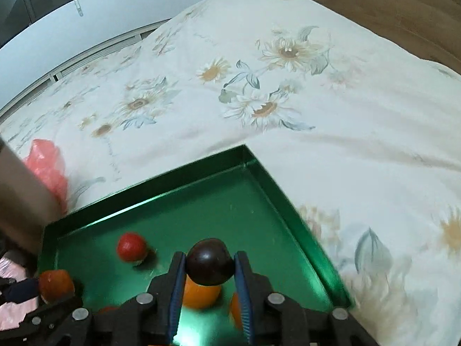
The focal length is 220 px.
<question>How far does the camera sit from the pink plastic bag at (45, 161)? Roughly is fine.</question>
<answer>312 mm</answer>
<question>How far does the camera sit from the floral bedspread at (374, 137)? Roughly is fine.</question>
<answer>241 mm</answer>
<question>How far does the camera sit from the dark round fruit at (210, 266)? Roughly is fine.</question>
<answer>107 mm</answer>
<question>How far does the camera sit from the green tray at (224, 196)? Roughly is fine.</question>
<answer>255 mm</answer>
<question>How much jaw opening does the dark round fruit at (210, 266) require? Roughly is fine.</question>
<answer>25 mm</answer>
